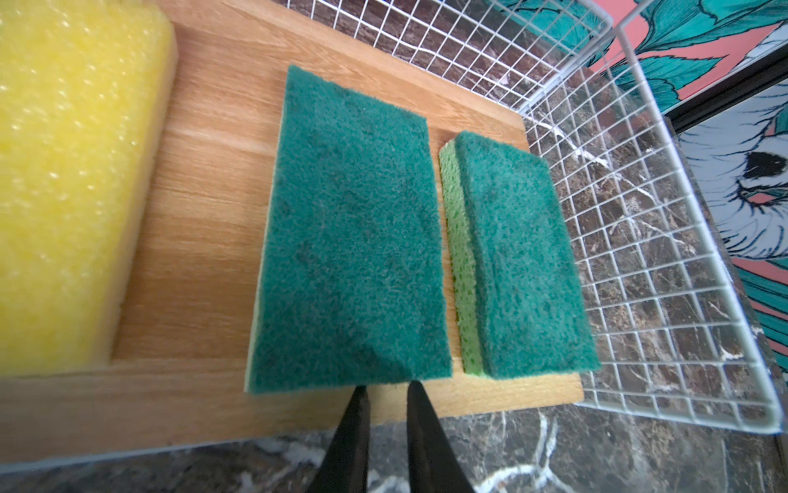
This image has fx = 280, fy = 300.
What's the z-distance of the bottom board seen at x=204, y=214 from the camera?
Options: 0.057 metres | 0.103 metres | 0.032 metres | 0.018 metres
0.103 metres

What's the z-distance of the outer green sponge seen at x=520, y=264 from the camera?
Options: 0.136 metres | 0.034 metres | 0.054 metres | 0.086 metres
0.136 metres

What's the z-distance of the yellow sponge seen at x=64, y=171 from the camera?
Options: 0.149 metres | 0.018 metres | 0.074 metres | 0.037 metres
0.074 metres

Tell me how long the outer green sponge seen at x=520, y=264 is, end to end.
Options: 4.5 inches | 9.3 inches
4.5 inches

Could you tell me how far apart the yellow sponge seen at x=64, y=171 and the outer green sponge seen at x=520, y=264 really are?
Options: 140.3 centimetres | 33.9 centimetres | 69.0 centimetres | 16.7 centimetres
16.7 centimetres

